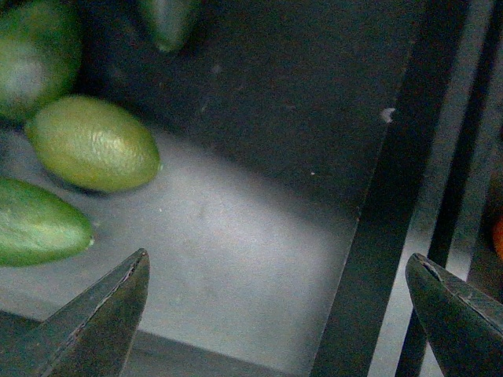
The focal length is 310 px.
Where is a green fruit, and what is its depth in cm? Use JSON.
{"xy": [42, 229], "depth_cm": 18.5}
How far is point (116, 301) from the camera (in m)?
0.078
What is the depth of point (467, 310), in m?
0.074
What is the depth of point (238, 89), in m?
0.280
